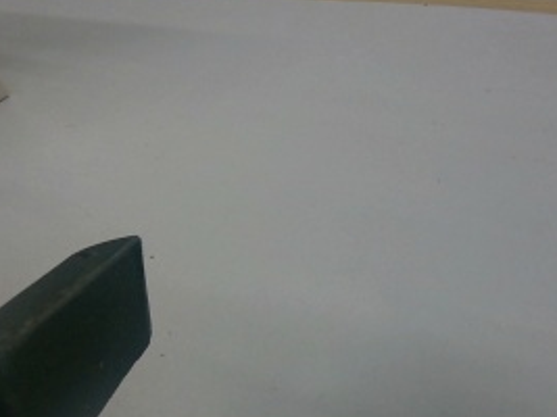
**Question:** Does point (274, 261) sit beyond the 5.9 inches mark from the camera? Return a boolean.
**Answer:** True

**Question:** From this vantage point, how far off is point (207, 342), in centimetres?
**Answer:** 18.6 centimetres

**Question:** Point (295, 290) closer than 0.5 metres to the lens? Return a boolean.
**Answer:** True

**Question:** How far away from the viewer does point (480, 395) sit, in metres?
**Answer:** 0.153 metres

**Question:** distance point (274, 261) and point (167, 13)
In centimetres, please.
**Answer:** 32.1 centimetres

